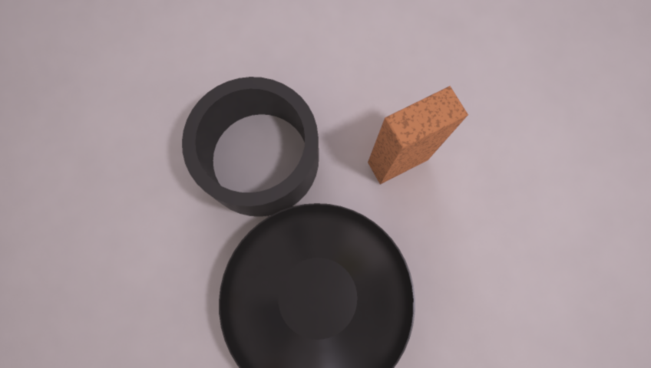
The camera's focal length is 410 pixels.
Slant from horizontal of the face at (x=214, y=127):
90°
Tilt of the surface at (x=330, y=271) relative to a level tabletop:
0°
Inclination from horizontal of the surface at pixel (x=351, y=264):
30°
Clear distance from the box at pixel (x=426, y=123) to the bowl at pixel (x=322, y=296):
34 mm
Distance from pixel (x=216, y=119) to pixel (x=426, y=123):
160 mm
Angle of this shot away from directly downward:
13°
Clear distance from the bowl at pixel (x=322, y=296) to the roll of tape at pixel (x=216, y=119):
5 mm
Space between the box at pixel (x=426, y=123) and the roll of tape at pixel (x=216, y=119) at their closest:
39 mm
